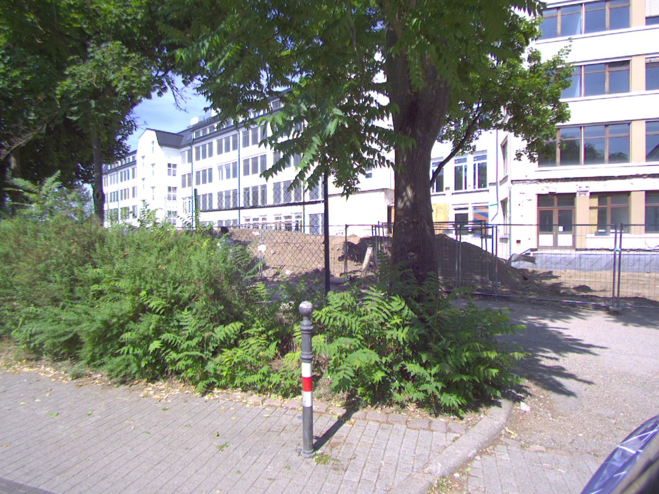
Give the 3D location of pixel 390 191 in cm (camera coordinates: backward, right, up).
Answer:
(-3800, 552, 488)

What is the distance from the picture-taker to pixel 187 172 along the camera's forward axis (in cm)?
6793

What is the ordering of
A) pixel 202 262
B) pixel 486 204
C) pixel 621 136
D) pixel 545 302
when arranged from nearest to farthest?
pixel 202 262 < pixel 545 302 < pixel 621 136 < pixel 486 204

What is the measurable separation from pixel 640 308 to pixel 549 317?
3030 mm

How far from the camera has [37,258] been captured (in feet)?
17.1

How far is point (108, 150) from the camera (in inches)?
622

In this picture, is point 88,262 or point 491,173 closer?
point 88,262

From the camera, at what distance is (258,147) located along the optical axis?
11.6ft

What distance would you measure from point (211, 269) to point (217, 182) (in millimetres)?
59921

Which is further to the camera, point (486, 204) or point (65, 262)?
point (486, 204)

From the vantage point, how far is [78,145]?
14122 mm

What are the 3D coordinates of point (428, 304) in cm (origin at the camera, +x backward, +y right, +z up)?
(-1031, 239, -135)

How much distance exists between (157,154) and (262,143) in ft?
231

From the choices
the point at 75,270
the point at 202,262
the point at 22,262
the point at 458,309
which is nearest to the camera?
the point at 202,262

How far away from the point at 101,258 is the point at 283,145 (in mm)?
2801

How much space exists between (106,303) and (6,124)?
6054 millimetres

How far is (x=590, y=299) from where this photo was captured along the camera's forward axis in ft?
38.4

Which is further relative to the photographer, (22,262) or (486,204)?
(486,204)

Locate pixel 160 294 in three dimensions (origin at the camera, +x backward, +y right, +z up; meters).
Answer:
(-4.44, -1.87, -0.50)

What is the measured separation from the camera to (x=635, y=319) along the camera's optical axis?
906cm

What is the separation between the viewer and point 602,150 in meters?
32.2

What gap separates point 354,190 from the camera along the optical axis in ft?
12.2

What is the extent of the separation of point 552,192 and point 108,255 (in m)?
28.9
